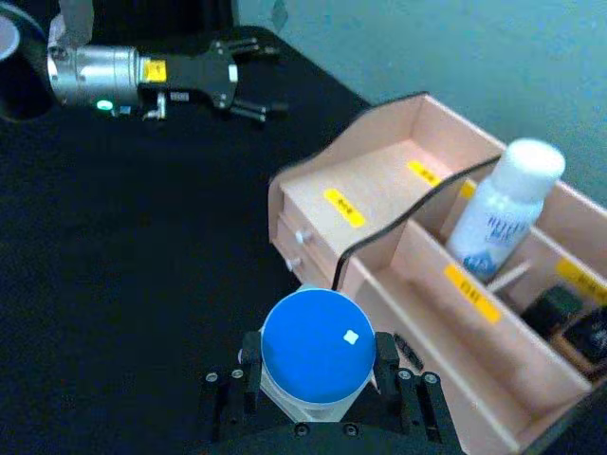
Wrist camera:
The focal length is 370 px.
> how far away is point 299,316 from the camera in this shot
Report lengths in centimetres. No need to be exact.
16 centimetres
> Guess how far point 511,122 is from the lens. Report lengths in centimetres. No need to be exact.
44 centimetres
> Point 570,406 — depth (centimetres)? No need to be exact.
22 centimetres
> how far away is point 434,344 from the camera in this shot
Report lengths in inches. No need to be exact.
12 inches
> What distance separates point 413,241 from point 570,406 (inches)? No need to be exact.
6 inches
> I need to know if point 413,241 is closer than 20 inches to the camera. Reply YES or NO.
YES
